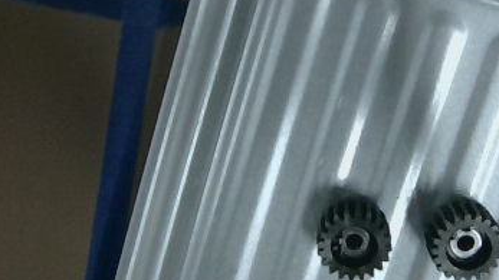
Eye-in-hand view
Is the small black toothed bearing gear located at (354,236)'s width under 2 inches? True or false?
True.

